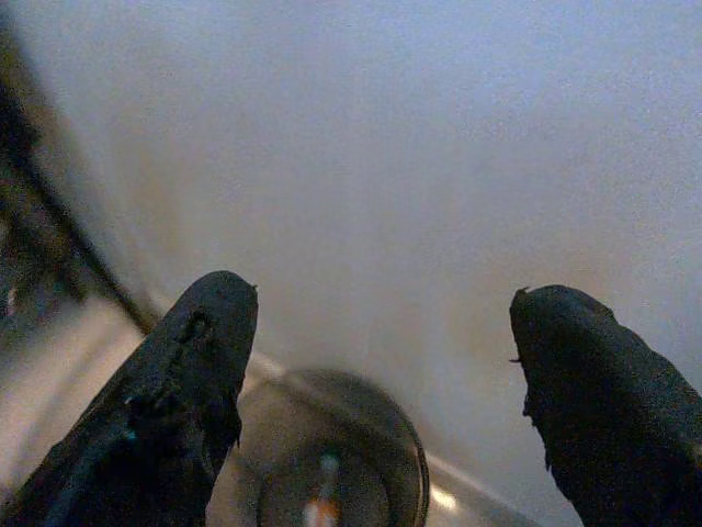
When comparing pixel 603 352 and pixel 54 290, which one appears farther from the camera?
pixel 54 290

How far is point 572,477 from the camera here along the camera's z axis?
76 millimetres

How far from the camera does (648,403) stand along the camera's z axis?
0.209 ft

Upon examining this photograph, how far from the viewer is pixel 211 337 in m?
0.075

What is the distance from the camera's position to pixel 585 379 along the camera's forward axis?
0.075m

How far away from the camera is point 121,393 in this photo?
0.063 meters

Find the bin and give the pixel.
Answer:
(336, 473)

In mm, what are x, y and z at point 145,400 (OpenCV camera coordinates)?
(-29, 19, 62)

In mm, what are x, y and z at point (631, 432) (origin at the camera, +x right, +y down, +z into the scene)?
(40, 25, 65)

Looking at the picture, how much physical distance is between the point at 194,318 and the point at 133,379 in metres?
0.015

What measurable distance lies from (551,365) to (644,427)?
23 millimetres

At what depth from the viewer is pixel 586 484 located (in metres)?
0.073

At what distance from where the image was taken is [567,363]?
3.15 inches

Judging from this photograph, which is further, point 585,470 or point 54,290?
point 54,290

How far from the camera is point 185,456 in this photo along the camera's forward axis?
0.065 metres

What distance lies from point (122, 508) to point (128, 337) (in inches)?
30.96

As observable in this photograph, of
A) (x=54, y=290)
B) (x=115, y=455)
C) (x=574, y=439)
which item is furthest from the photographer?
(x=54, y=290)

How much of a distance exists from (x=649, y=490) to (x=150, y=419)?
0.226 ft
